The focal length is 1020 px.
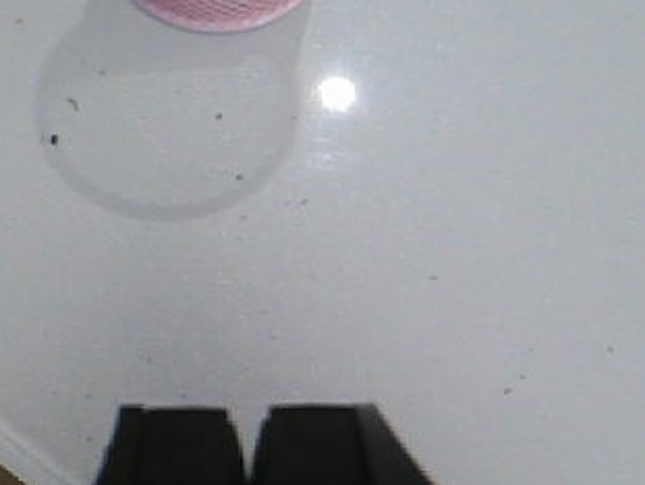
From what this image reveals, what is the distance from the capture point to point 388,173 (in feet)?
1.15

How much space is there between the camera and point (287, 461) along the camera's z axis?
0.342 feet

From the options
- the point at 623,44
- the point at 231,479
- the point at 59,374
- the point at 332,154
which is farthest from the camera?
the point at 623,44

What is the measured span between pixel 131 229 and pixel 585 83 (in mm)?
170

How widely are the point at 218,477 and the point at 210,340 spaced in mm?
222

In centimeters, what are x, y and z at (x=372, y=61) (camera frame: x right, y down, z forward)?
(1.8, -6.5, 36.9)

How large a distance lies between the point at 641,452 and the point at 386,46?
0.16 meters

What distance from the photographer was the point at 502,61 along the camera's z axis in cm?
37.5

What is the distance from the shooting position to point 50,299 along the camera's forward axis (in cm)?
31.8

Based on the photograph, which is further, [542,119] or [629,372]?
[542,119]

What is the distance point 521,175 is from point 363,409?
0.25m

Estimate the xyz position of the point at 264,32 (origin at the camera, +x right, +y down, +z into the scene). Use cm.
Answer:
(-2.1, -7.7, 37.0)

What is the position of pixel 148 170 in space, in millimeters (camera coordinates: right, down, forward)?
(-59, -24, 341)

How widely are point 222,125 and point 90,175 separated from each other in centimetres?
4.9

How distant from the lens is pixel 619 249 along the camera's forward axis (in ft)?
1.14

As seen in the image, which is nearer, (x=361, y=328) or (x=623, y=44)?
(x=361, y=328)

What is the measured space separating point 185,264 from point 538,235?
11.7 cm

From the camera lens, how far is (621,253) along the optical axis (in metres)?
0.35

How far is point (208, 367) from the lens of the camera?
31.5cm

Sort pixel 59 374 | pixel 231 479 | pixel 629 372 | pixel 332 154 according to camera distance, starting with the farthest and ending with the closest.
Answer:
pixel 332 154, pixel 629 372, pixel 59 374, pixel 231 479

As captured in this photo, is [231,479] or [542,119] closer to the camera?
[231,479]

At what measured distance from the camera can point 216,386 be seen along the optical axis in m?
0.31

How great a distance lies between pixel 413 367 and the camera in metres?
0.32
